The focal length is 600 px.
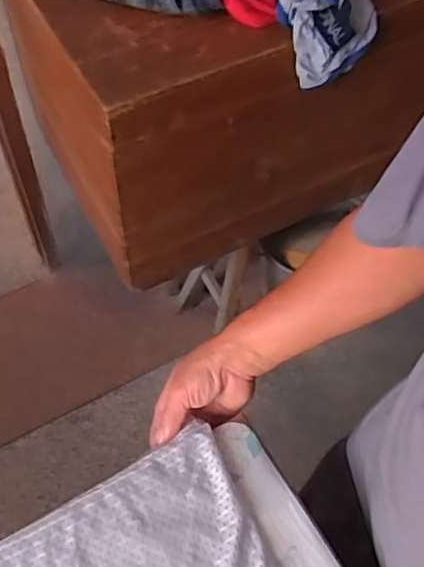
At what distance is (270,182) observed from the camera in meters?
1.04

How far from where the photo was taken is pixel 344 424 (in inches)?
60.78

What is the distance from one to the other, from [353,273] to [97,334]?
4.042 feet

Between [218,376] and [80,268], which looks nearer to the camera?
[218,376]

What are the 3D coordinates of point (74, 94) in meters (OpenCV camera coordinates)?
(-0.190, -0.256, 0.831)

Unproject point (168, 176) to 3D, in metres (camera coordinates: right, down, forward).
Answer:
(-0.065, -0.155, 0.892)

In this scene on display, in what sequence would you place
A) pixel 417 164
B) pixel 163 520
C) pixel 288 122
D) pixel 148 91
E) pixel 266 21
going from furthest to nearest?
pixel 288 122 > pixel 266 21 > pixel 148 91 > pixel 163 520 > pixel 417 164

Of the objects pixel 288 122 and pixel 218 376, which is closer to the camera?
pixel 218 376

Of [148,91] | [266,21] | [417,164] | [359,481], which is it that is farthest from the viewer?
[266,21]

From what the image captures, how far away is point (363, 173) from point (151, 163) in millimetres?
517

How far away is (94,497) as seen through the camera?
566mm

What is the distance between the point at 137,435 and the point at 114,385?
152 millimetres

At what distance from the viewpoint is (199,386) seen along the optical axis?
603 mm

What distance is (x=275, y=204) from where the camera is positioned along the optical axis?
109.6 cm

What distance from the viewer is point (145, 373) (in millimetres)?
1592

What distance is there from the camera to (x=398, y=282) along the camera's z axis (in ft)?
1.68

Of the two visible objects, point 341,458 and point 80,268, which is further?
point 80,268

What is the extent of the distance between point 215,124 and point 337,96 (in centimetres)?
21.3

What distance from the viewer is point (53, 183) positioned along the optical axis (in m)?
1.48

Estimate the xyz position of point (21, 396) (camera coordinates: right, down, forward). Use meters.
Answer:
(-0.502, 0.298, 1.535)

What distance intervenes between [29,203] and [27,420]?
1.840 feet

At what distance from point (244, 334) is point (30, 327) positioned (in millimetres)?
1205

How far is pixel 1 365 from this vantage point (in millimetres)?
1583
